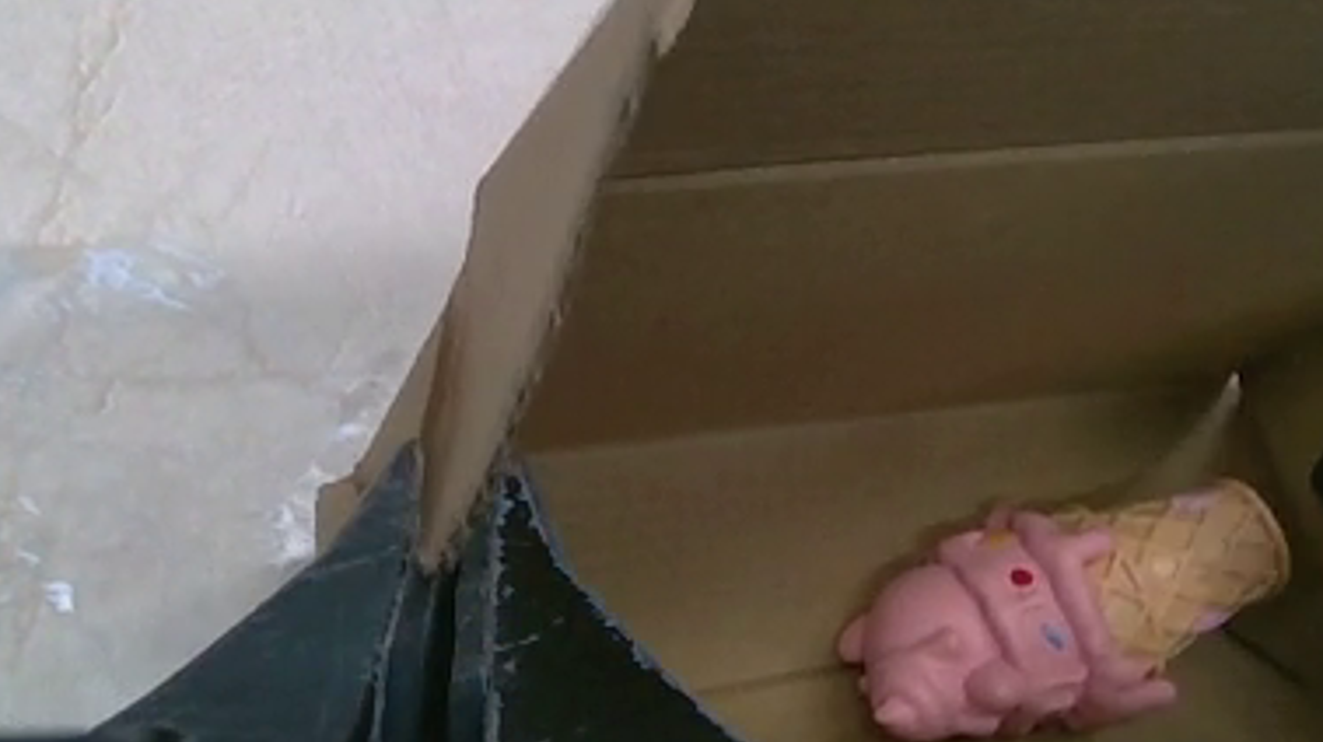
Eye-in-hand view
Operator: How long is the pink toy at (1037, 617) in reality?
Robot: 2.8 inches
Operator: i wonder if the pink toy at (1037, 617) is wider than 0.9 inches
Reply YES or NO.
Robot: YES
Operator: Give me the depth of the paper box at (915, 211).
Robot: 6.1 inches
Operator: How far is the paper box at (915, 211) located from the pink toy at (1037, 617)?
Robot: 3.8 inches
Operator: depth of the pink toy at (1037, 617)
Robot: 8.5 inches
